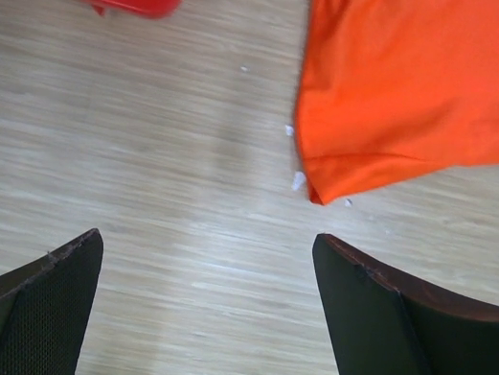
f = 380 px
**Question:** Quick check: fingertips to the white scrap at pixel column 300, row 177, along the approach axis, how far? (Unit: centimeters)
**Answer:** 12.5 cm

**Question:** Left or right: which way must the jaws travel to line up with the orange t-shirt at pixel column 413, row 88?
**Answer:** Right

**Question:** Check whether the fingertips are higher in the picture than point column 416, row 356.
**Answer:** Yes

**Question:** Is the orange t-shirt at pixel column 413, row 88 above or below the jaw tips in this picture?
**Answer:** Above

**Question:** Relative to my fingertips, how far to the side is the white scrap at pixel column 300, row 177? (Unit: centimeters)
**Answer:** Right by 7.1 cm

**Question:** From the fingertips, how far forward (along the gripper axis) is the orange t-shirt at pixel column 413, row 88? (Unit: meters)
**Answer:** 0.170 m

